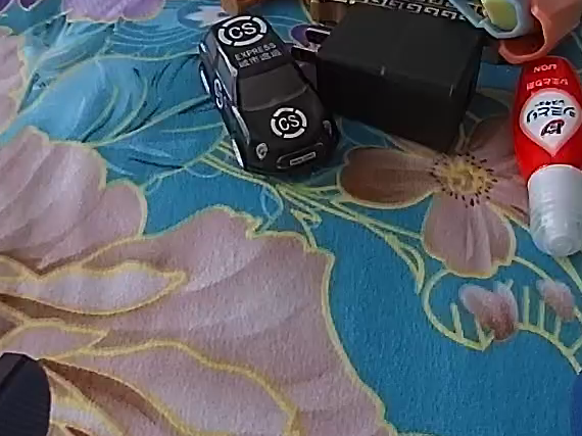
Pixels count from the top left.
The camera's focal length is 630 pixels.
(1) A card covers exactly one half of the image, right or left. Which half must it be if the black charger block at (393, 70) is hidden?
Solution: Right.
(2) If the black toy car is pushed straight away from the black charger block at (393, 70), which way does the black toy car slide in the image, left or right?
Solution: Left.
